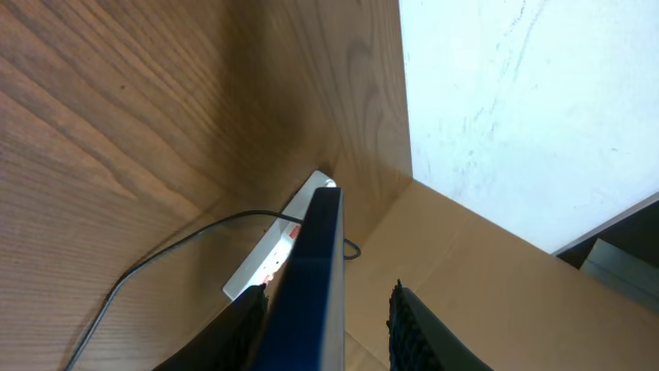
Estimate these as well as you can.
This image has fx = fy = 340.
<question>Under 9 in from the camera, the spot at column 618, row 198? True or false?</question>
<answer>false</answer>
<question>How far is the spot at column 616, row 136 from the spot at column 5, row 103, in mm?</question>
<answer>526</answer>
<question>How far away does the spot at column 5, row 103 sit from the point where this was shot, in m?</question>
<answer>0.17</answer>
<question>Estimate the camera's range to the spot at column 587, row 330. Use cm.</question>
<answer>65</answer>
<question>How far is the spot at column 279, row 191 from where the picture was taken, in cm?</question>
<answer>42</answer>
